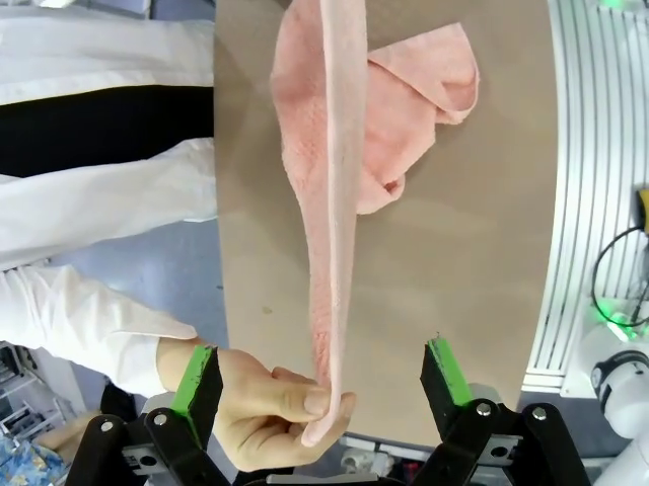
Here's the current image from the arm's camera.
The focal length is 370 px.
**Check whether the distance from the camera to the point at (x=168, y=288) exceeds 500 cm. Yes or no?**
no

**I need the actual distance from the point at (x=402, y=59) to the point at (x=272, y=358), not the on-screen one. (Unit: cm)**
Roughly 60 cm in a straight line.

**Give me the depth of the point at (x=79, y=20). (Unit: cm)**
About 37 cm.

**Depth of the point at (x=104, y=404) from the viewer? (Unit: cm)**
Looks like 234 cm.

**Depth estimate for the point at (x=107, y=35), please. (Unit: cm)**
I'd estimate 42 cm.

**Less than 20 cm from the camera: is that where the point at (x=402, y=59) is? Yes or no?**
no

